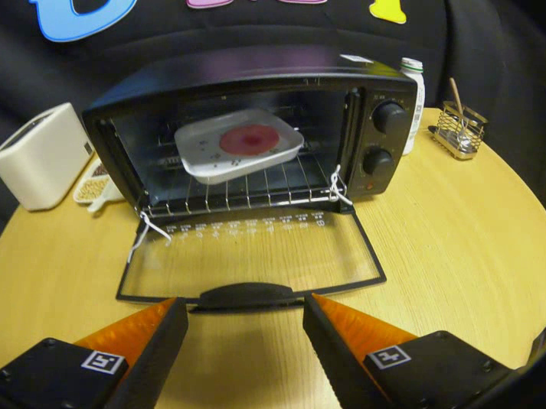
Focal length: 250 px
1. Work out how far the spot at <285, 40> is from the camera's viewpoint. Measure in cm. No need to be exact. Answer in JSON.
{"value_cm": 50}
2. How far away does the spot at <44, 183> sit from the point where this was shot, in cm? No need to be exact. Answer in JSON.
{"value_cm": 29}
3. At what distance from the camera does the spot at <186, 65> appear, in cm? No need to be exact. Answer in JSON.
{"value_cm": 24}
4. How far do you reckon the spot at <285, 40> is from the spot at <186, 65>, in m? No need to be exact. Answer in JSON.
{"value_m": 0.41}
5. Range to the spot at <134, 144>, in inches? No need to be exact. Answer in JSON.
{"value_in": 9}
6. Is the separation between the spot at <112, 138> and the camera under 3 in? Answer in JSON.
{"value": false}
